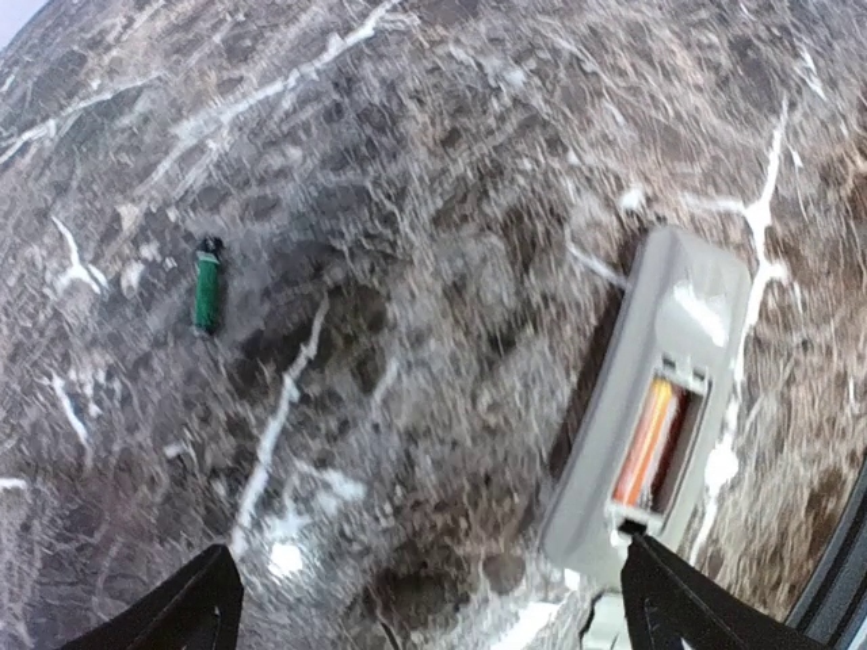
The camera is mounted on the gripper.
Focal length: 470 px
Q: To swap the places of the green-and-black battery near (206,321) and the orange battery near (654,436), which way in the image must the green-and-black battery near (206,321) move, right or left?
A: right
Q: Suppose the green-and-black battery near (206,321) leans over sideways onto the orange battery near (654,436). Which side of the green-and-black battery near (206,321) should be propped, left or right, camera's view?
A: right
